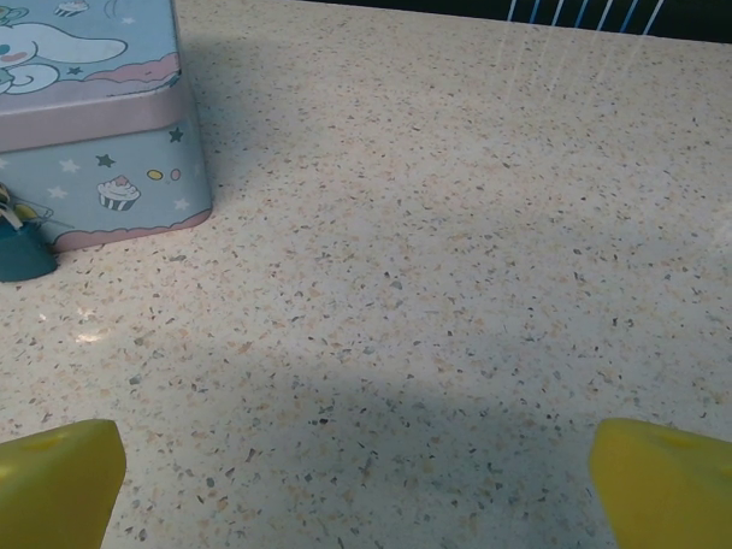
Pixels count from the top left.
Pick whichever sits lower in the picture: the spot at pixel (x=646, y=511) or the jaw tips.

The spot at pixel (x=646, y=511)

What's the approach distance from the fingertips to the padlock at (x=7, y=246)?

4.2 inches

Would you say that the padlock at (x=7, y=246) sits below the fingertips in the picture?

No

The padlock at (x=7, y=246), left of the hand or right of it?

Left

